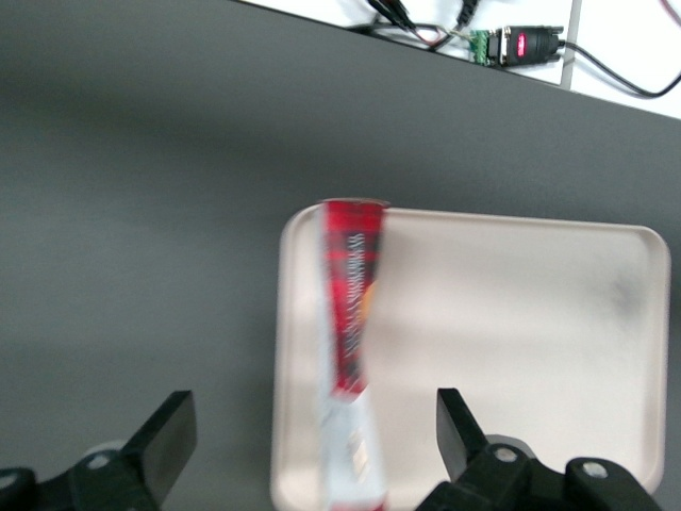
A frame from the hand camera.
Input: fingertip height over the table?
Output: The tips are 18.2 cm up.
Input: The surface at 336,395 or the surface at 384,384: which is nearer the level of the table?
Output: The surface at 384,384 is lower.
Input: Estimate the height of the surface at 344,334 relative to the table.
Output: Its height is 10.9 cm.
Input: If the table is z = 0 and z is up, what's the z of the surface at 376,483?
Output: It's 10.7 cm up.
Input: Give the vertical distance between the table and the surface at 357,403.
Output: It's 10.8 cm up.
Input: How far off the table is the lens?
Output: The camera is at 34.5 cm.
